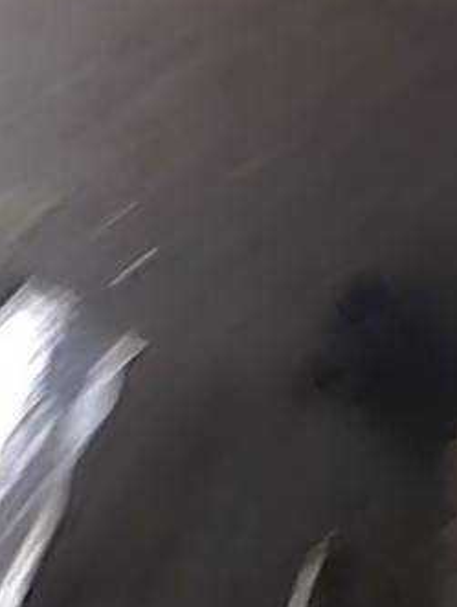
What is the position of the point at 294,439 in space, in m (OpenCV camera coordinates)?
(0.049, 0.100, 0.804)

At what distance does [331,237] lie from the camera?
0.789 meters

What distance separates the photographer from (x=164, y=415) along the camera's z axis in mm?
799

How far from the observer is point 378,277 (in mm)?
786

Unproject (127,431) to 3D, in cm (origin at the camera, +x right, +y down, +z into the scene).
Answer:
(-7.5, 9.4, 79.3)

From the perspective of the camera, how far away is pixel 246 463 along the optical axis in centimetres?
80.1

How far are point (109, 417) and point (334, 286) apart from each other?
0.631 feet

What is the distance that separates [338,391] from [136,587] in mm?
202

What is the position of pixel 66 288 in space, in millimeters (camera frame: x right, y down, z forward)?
(-121, -11, 796)

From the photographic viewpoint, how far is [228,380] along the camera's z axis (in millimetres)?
806

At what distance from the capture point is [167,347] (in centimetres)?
80.5

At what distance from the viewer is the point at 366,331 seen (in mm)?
794

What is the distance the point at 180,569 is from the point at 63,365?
0.169m

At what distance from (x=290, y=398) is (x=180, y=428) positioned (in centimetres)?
8.5

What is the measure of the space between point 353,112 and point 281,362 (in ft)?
0.632

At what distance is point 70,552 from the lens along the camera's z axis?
0.763m

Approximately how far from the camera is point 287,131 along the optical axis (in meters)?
0.780

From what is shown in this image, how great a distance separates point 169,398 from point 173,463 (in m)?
0.047
